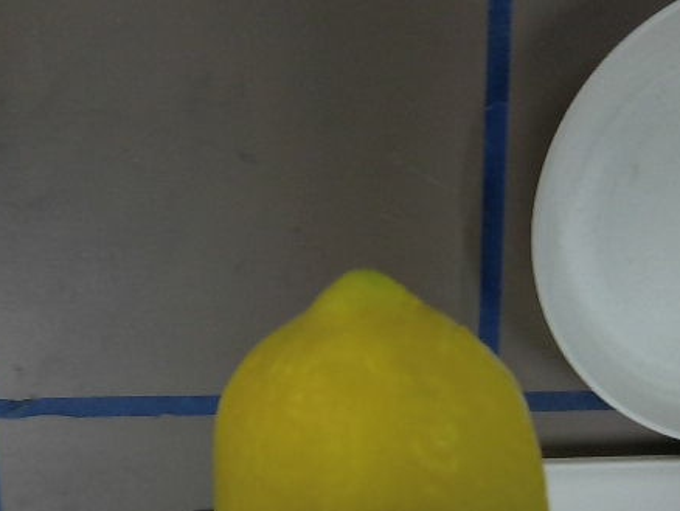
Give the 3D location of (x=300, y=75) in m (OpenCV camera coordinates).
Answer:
(-0.017, -0.075, 0.306)

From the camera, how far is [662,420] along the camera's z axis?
323 mm

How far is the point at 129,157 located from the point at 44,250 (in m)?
0.06

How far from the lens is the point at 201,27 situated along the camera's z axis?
299 millimetres

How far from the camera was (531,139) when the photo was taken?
0.32m

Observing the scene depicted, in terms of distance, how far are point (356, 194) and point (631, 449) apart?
0.18 m

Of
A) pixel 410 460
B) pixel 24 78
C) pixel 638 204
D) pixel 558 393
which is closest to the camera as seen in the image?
pixel 410 460

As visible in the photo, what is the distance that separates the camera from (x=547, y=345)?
339 millimetres

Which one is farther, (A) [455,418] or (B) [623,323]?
(B) [623,323]

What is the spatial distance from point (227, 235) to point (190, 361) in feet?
0.20

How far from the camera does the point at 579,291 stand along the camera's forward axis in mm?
325

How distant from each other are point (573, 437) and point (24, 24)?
30.8 cm

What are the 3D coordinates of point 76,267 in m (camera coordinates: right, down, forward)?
(-0.117, 0.005, 0.316)

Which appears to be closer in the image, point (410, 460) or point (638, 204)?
point (410, 460)

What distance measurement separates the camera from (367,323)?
130 mm

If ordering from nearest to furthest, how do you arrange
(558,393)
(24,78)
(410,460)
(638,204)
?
(410,460) < (24,78) < (638,204) < (558,393)

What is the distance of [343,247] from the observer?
322 millimetres

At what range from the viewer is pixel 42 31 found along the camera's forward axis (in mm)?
295

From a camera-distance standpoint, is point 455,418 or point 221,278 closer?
point 455,418

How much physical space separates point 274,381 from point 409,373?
0.02m

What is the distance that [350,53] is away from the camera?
30.5cm

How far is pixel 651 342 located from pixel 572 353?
49mm

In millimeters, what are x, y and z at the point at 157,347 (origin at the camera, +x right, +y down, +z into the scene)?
(-84, 42, 326)
